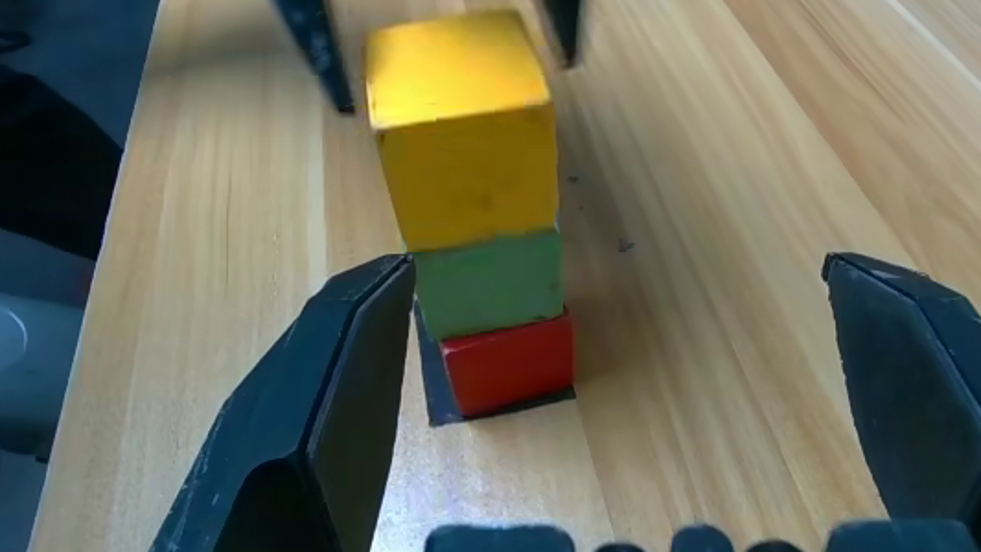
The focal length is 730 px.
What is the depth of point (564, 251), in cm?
28.5
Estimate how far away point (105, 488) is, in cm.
22.4
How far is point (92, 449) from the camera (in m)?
0.23
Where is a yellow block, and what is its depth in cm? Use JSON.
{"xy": [457, 94], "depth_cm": 16.5}
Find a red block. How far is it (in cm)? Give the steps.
Pixel: (519, 363)
Opposite edges: (449, 380), (573, 352)
Apparent size = √((573 - 449)² + (380 - 352)²) = 127 px
Actual size ≈ 4.0 cm
Depth = focal length · actual size / apparent size = 730 · 4.0 / 127 = 23.0 cm
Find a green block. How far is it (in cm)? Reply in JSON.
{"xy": [499, 284], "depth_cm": 20.2}
